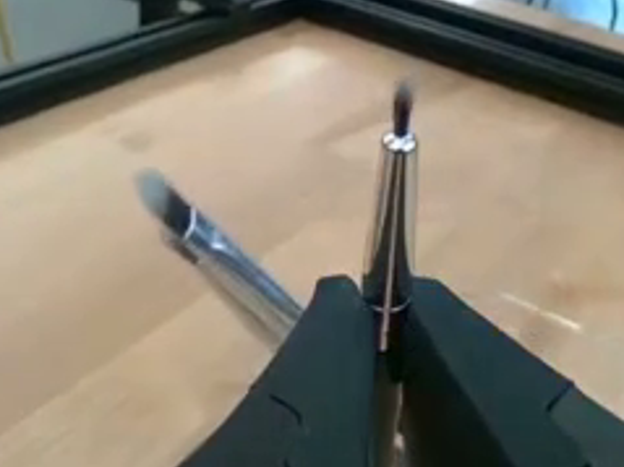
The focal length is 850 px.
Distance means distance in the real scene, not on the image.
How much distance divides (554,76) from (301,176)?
19.8 cm

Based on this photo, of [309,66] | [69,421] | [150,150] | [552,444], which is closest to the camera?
[552,444]

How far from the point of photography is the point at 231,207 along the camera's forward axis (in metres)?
0.37

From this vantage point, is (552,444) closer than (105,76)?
Yes

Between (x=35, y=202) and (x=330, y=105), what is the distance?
180 millimetres

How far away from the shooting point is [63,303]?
11.88 inches

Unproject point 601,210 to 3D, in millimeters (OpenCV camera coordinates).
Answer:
(137, -12, 404)

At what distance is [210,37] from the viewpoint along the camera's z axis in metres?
0.52

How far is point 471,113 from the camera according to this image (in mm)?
483

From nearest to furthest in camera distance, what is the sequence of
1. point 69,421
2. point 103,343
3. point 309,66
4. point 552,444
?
point 552,444 → point 69,421 → point 103,343 → point 309,66

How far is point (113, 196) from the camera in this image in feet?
1.20

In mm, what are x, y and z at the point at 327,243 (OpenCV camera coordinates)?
(6, 4, 353)

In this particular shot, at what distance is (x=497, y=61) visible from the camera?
0.52 meters

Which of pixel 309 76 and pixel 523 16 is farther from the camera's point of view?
pixel 523 16

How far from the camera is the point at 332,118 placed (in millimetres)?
455

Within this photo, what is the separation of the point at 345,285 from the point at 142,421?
0.563 ft

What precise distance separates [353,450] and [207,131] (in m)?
0.37

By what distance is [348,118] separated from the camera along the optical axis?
1.502ft

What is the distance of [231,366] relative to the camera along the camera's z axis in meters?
0.29

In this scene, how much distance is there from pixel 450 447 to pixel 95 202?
0.992ft

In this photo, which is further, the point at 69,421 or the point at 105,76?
the point at 105,76

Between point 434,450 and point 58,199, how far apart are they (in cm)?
30.0

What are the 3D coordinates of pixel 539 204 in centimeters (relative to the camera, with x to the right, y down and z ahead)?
(10.7, -1.4, 40.2)
